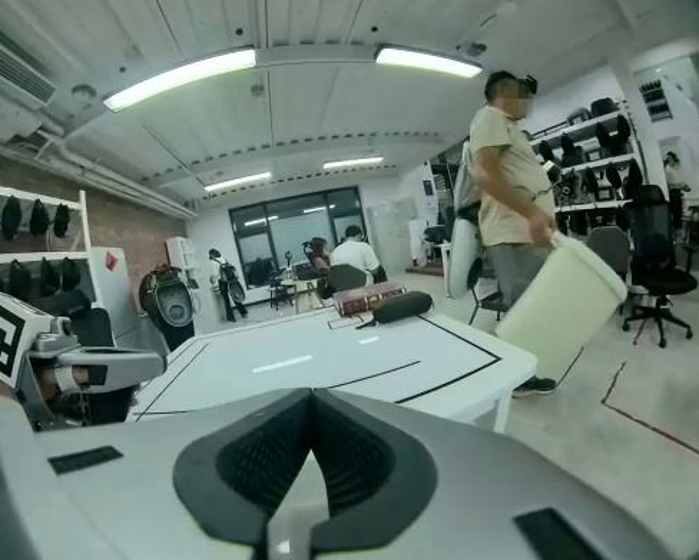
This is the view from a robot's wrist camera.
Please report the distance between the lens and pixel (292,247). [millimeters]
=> 4246 millimeters.
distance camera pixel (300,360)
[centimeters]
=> 44.4 centimeters.
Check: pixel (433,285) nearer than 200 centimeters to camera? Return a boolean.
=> False
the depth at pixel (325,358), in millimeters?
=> 435 millimeters.
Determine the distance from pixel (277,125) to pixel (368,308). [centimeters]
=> 316.8 centimeters.
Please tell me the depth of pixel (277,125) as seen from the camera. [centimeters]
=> 258.4 centimeters.
